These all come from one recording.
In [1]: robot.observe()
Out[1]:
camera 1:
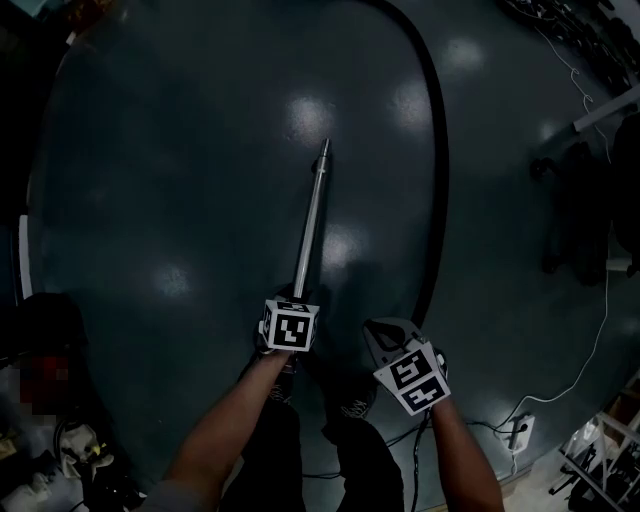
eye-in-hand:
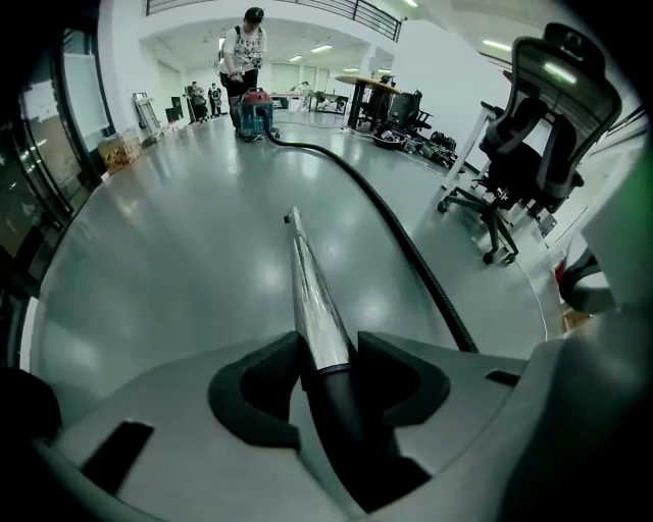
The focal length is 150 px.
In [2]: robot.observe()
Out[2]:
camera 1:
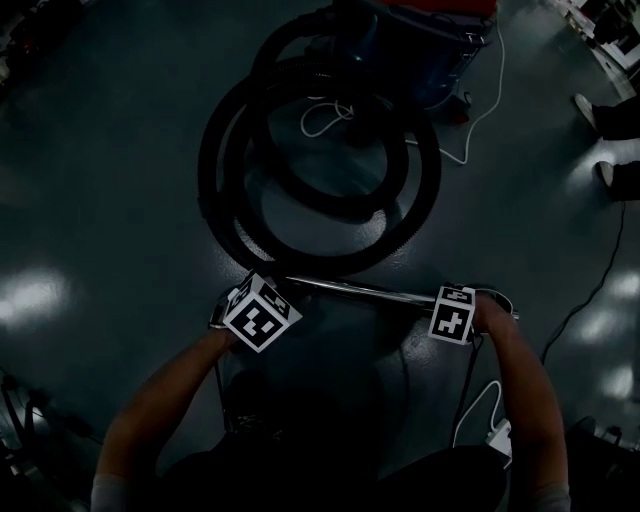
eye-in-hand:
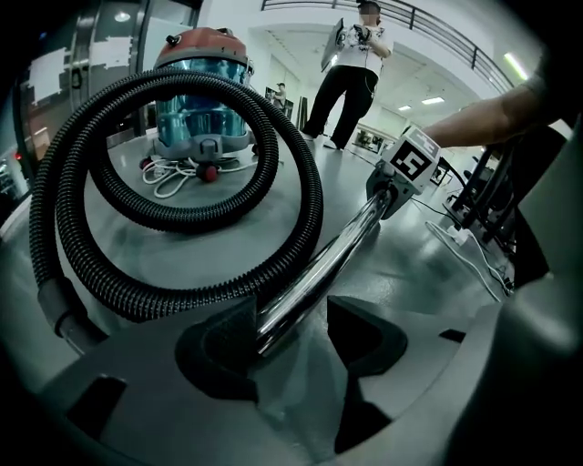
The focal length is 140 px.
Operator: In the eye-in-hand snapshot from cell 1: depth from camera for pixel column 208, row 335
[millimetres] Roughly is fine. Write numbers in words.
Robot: Three hundred one millimetres
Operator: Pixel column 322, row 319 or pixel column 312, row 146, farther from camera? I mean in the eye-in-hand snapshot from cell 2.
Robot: Pixel column 312, row 146
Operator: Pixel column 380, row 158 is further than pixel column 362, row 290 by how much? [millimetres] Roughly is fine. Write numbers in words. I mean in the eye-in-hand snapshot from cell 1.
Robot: Seven hundred sixty-seven millimetres
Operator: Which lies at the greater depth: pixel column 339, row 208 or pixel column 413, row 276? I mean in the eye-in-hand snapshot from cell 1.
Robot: Pixel column 339, row 208
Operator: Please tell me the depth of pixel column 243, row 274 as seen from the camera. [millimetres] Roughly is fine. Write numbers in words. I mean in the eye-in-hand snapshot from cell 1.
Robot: Four hundred ten millimetres
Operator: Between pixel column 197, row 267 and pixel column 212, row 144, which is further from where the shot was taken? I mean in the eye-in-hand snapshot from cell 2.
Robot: Pixel column 212, row 144
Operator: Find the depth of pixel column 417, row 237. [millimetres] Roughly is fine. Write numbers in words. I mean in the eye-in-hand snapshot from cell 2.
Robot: Two hundred eighty-two millimetres
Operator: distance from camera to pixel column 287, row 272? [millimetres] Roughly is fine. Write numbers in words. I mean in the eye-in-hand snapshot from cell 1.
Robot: Four hundred thirty-four millimetres
